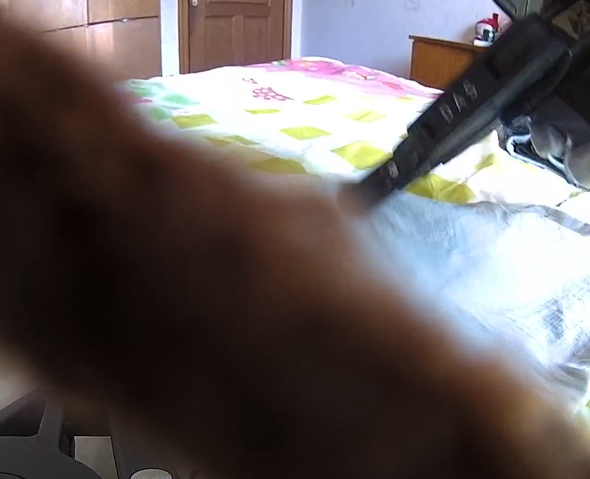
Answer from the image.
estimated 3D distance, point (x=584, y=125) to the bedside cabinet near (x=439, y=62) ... 1580 millimetres
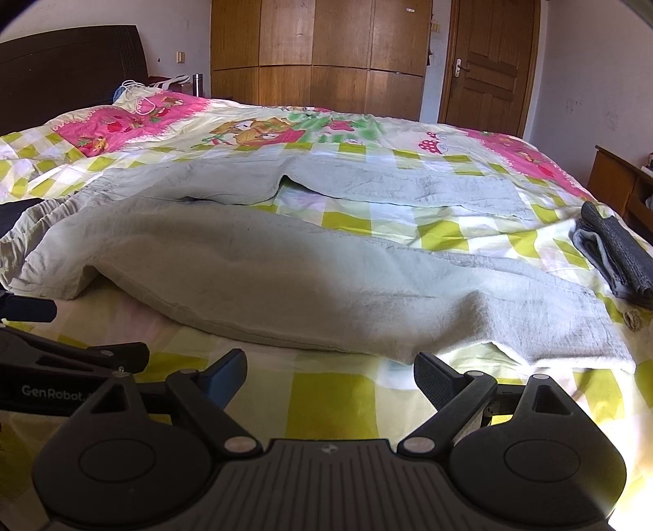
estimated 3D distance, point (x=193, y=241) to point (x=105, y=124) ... 868 millimetres
